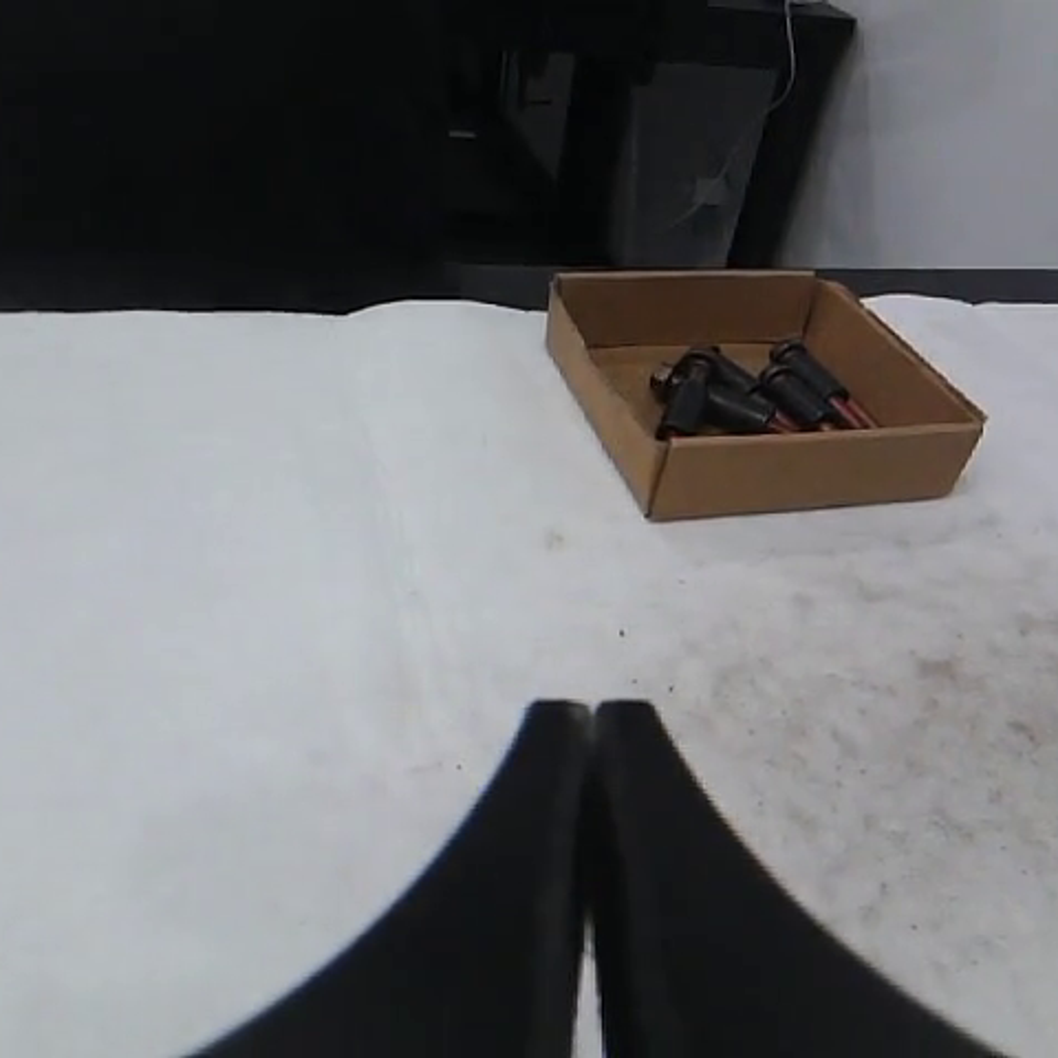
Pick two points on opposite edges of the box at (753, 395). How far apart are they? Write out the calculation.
Actual span ≈ 17.5 cm
Opposite edges: (576, 395), (962, 395)
Span in pixels = 962 − 576 = 386 px
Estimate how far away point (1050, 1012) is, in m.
0.291
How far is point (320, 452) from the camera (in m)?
0.449
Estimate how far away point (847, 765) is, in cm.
35.2
